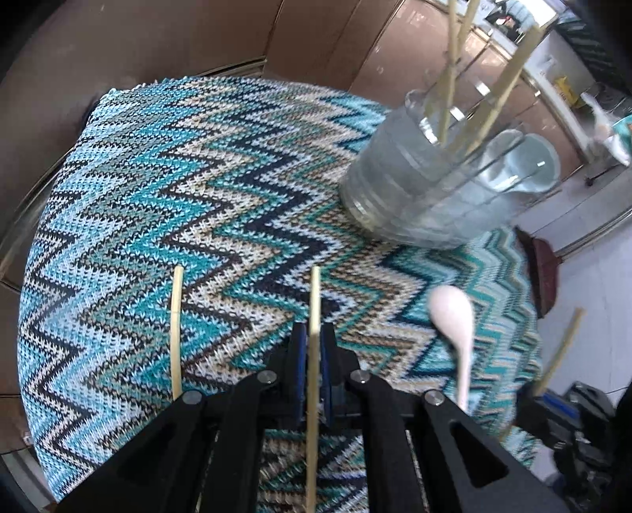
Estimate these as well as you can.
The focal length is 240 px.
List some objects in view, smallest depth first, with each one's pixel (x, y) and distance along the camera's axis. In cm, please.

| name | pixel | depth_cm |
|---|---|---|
| clear glass container | [406, 186] | 13.0 |
| white plastic spoon | [450, 310] | 17.1 |

